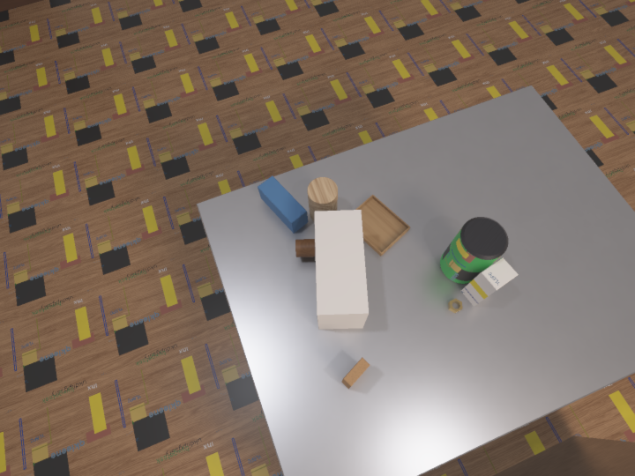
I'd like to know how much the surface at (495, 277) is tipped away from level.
0 degrees.
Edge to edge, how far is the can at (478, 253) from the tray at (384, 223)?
6.9 centimeters.
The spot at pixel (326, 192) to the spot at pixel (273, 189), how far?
10.1 centimeters.
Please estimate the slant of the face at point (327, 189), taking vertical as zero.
90 degrees.
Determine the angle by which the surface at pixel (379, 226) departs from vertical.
90 degrees.
